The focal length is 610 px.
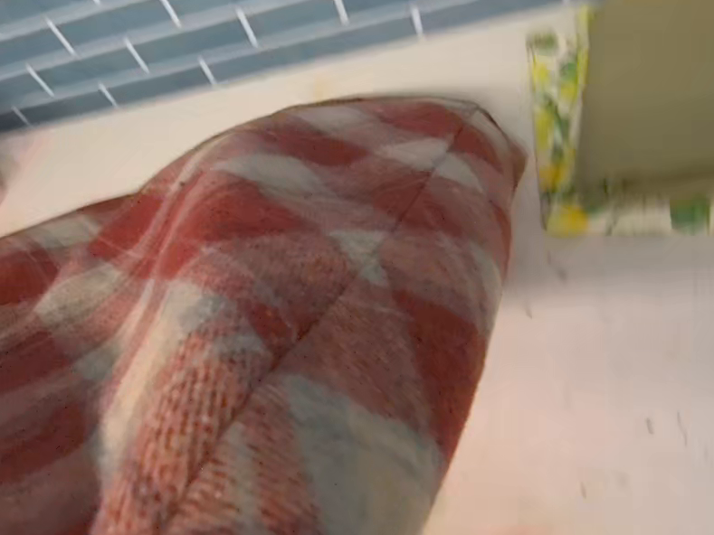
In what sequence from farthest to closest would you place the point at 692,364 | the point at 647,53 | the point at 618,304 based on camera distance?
the point at 647,53, the point at 618,304, the point at 692,364

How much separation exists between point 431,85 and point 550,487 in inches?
12.39

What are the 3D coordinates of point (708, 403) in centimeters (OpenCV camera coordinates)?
(19.0, 7.1, 35.6)

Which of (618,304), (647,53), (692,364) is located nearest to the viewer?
(692,364)

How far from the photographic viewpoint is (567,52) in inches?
19.69

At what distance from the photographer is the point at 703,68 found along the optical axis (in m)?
0.406

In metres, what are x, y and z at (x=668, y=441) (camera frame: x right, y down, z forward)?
(0.167, 0.090, 0.351)

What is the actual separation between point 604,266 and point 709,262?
5.7 cm

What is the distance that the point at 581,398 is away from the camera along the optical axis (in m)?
0.373

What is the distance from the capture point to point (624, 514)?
0.339 meters

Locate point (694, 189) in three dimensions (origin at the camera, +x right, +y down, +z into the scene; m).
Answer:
(0.192, -0.041, 0.376)

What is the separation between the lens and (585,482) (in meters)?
0.350

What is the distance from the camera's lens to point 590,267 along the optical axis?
1.347 ft

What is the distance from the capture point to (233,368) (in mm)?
117

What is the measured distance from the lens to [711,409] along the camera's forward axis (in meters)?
0.354

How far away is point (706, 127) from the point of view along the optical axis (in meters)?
0.385

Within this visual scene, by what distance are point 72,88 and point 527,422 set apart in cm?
56.4

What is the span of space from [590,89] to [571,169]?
0.167ft

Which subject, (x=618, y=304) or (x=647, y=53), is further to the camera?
(x=647, y=53)

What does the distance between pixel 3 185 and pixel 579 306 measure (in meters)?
0.571

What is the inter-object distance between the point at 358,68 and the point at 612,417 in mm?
348

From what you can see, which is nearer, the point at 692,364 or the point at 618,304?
the point at 692,364
